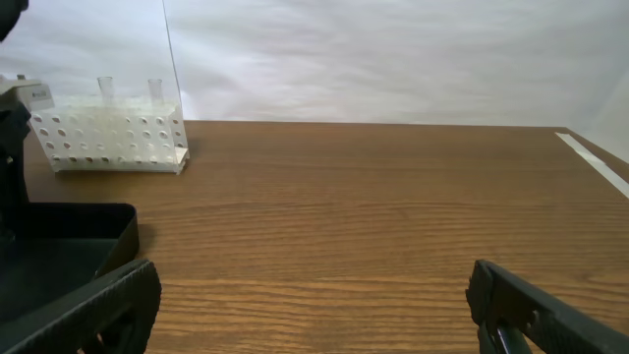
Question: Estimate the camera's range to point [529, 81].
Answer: Around 594 mm.

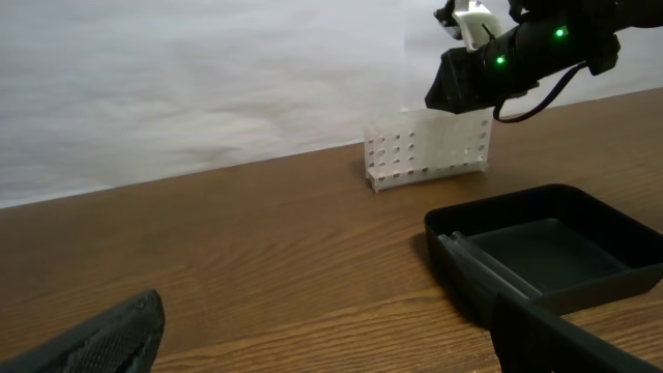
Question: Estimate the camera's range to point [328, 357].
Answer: Around 273 mm.

